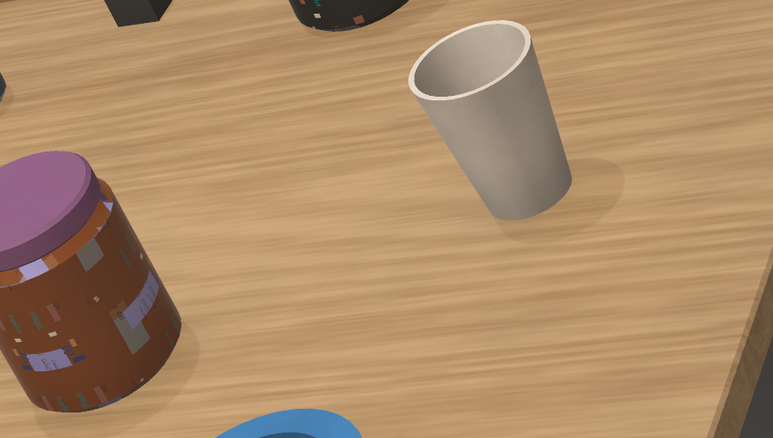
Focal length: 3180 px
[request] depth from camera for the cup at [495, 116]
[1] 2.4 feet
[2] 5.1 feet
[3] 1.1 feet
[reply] [2] 5.1 feet
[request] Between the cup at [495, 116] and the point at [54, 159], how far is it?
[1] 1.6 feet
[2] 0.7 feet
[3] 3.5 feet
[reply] [2] 0.7 feet
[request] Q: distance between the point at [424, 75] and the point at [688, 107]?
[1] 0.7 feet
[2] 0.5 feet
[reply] [2] 0.5 feet
